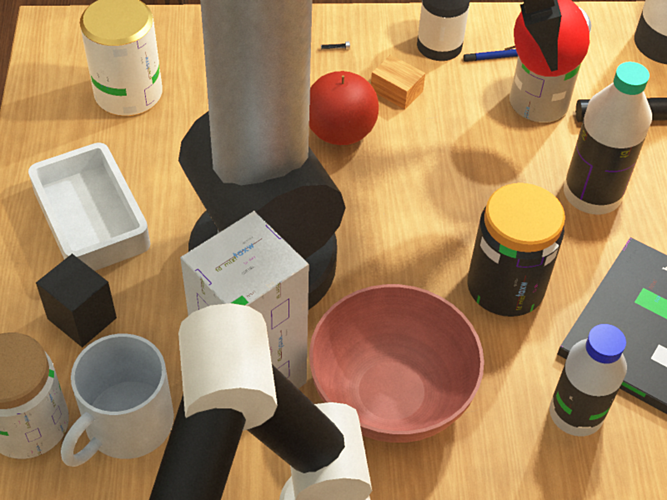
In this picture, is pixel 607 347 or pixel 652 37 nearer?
pixel 607 347

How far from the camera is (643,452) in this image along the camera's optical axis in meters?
0.978

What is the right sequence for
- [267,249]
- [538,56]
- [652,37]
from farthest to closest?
[652,37], [538,56], [267,249]

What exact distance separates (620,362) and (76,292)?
1.554ft

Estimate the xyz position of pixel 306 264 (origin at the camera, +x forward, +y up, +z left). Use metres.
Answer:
(0.862, -0.011, 0.021)

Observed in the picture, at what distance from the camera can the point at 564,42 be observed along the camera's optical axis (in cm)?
100.3

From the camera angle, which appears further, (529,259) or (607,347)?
(529,259)

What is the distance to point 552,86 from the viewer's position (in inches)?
45.83

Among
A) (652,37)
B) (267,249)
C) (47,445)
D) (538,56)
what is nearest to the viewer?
(267,249)

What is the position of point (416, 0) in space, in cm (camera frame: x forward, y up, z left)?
(275.7, 61.8, -20.5)

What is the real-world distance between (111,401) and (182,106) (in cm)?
36.8

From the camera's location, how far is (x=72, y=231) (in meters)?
1.102

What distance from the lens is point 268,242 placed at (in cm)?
87.4

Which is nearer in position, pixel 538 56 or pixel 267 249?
pixel 267 249

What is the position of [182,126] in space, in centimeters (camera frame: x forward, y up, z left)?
(119.5, 13.3, 16.2)

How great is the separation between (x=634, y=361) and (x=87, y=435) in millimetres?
495

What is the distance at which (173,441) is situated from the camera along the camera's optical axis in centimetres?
69.4

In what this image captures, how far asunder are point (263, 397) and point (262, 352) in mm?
30

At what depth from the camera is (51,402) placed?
0.917 meters

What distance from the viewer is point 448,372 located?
1003 millimetres

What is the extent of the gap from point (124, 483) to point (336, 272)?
0.944 ft

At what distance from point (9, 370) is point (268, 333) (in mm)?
210

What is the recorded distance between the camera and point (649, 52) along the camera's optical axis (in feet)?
4.178
